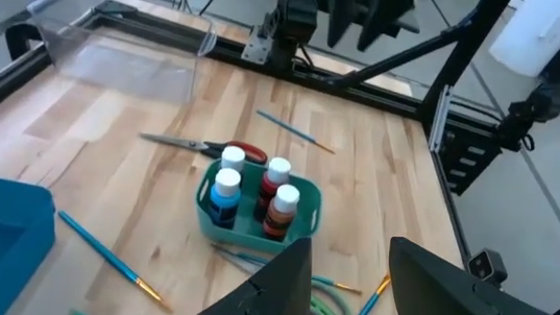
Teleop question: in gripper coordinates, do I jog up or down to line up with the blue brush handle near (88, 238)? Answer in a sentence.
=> The gripper should go down.
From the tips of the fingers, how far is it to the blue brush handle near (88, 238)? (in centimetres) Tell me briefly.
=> roughly 39.1 centimeters
